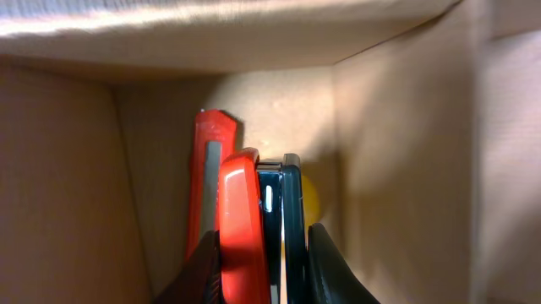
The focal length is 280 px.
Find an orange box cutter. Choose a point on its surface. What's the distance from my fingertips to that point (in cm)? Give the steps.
Where the fingertips would meet: at (267, 251), depth: about 9.5 cm
Orange box cutter: at (245, 269), depth: about 6.8 cm
Forward = object depth - fingertip depth = 6.8 - 9.5 = -2.7 cm
Right of the fingertips: about -0.5 cm
Down from the fingertips: about -0.5 cm
Distance = sqrt(forward^2 + right^2 + down^2) = sqrt((-2.7)^2 + (-0.5)^2 + (-0.5)^2) = 2.8 cm
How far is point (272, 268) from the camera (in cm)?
7.6
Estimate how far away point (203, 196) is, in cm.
16.4
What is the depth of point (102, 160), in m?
0.138
